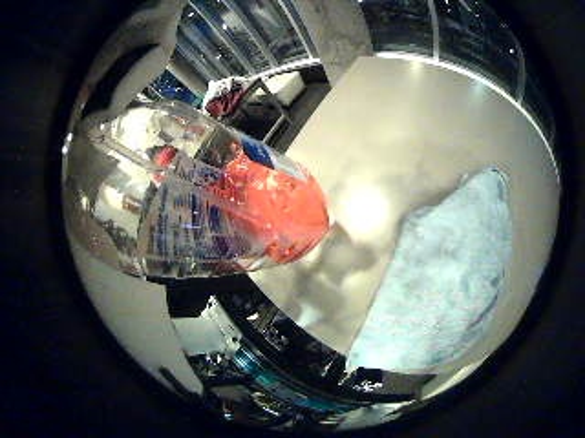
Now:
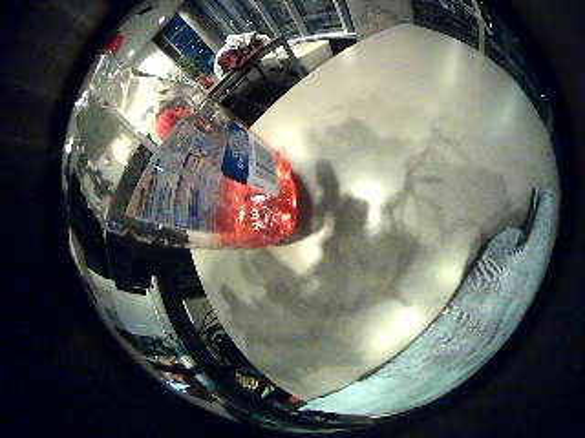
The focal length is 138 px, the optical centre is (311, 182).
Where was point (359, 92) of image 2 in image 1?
[331, 151]
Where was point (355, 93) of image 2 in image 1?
[329, 153]
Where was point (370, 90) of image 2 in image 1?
[337, 149]
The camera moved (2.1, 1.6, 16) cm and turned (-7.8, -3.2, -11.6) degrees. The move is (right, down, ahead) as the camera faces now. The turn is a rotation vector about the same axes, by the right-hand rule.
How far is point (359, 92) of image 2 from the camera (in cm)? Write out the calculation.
In image 1: (331, 151)
Lens distortion: too large to triangulate
Estimated depth: about 16.6 cm
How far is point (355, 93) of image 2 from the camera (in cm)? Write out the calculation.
In image 1: (329, 153)
Lens distortion: too large to triangulate
Estimated depth: about 16.7 cm
